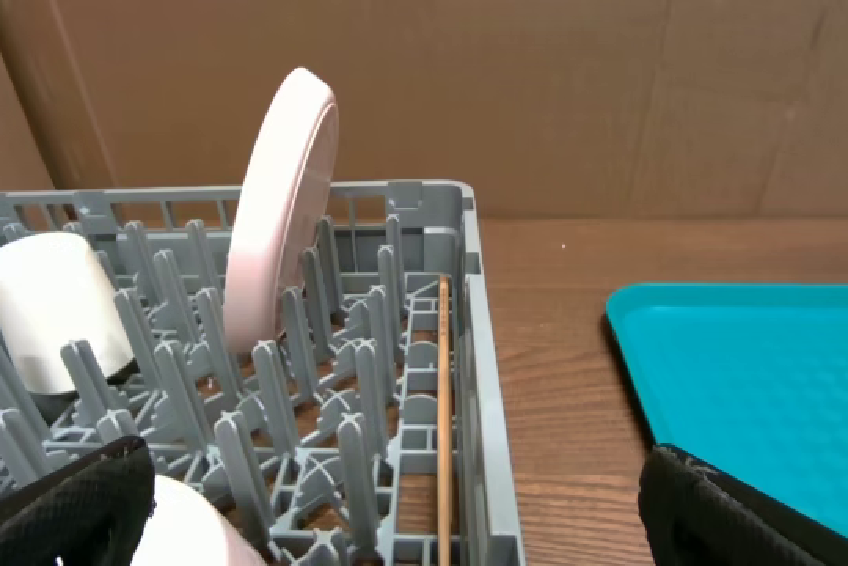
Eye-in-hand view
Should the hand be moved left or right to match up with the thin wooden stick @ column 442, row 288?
right
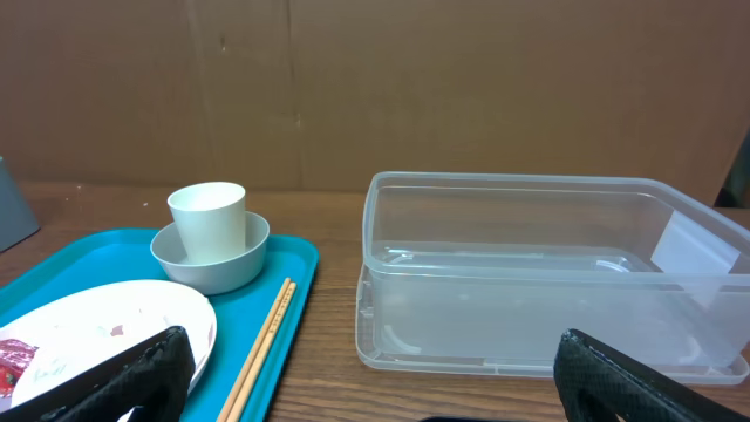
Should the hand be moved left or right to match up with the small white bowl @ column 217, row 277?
left
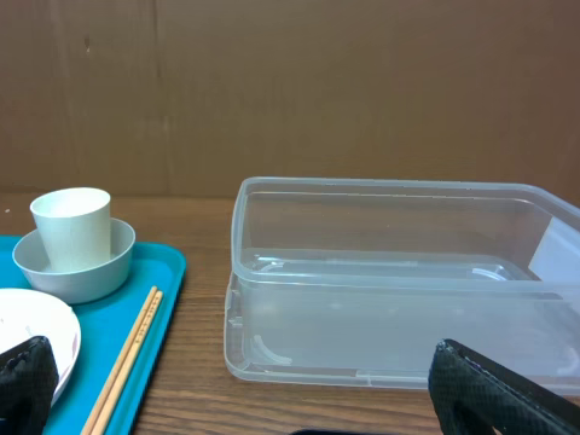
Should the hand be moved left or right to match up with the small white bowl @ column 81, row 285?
left
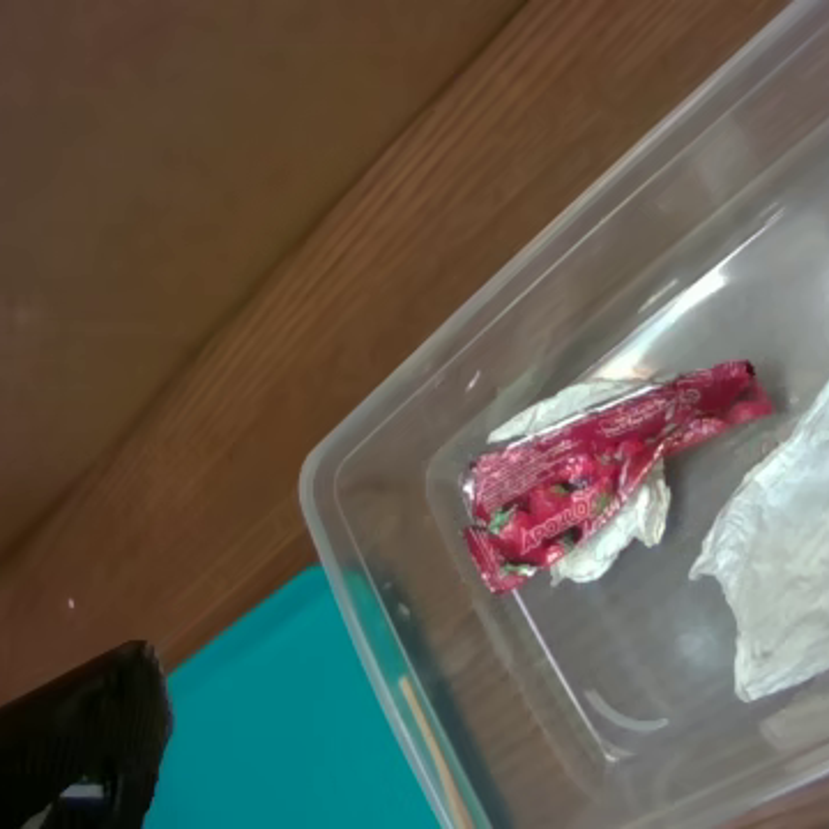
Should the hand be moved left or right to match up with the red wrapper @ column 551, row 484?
right
